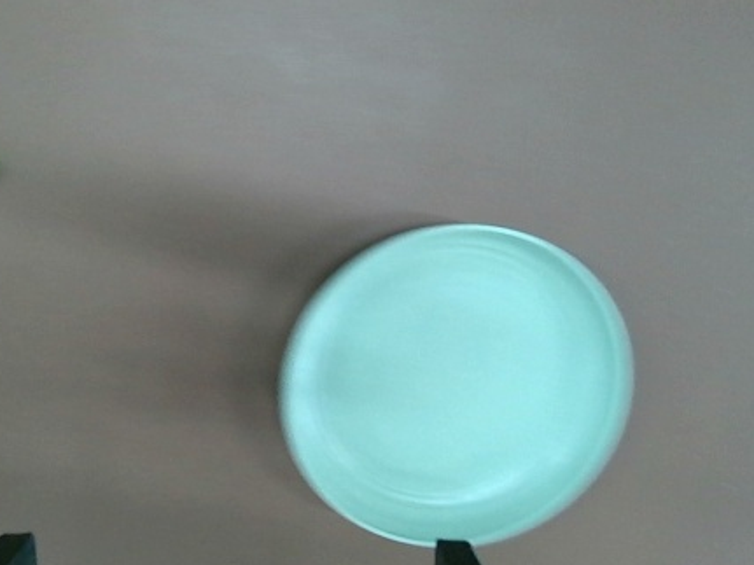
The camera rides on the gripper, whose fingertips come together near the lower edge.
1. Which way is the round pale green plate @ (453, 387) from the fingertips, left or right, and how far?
Right by 4.5 inches
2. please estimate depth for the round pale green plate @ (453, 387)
16.1 inches
